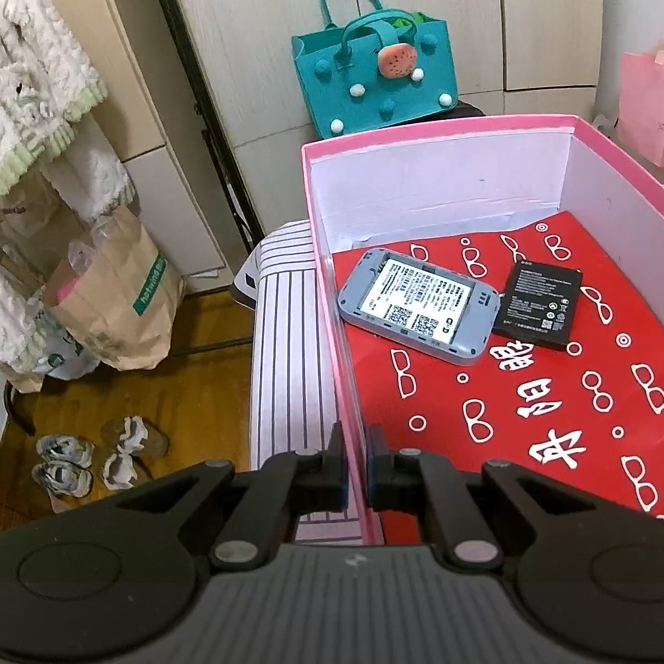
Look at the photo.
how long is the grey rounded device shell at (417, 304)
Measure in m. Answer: ~0.099 m
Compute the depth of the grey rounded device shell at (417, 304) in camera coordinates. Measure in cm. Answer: ~25.9 cm
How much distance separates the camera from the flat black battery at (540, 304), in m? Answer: ~0.242 m
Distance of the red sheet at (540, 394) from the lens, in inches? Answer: ~8.5 in
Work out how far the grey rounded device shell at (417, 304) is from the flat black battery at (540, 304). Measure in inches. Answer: ~3.1 in
